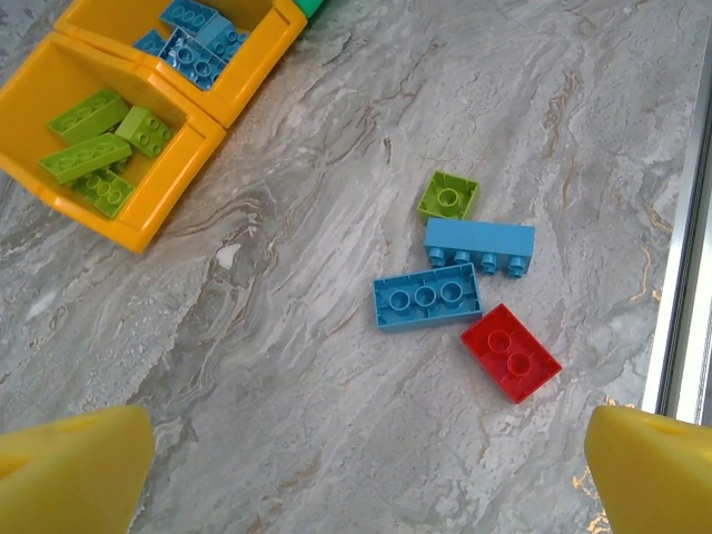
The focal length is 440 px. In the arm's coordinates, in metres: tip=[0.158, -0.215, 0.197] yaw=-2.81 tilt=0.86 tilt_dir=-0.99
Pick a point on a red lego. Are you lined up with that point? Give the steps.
Red lego: pixel (501, 342)
Spot straight below the gripper: (451, 439)
Error right in the picture ≈ 0.034 m
Error up in the picture ≈ 0.052 m
Picture right, in the arm's axes = (cos(yaw), sin(yaw)) = (cos(-2.81), sin(-2.81)) = (-0.946, -0.326)
Picture up, in the arm's axes = (-sin(yaw), cos(yaw)) = (0.326, -0.946)
Move = error right × picture right + error up × picture up = 0.034 × (-0.946, -0.326) + 0.052 × (0.326, -0.946) = (-0.015, -0.060) m
Target = tip + move = (0.158, -0.215) + (-0.015, -0.060) = (0.143, -0.275) m
Length of the move = √((-0.015)² + (-0.060)²) = 0.062 m
Lined up (within 0.02 m)? 0.062 ≥ 0.02, so no
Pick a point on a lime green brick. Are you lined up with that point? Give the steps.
Lime green brick: pixel (141, 128)
Spot straight below the gripper: (451, 439)
Error right in the picture ≈ -0.240 m
Error up in the picture ≈ 0.247 m
Picture right, in the arm's axes = (cos(yaw), sin(yaw)) = (cos(-2.81), sin(-2.81)) = (-0.946, -0.326)
Picture up, in the arm's axes = (-sin(yaw), cos(yaw)) = (0.326, -0.946)
Move = error right × picture right + error up × picture up = -0.240 × (-0.946, -0.326) + 0.247 × (0.326, -0.946) = (0.308, -0.155) m
Target = tip + move = (0.158, -0.215) + (0.308, -0.155) = (0.466, -0.370) m
Length of the move = √(0.308² + (-0.155)²) = 0.345 m
Lined up (within 0.02 m)? 0.345 ≥ 0.02, so no
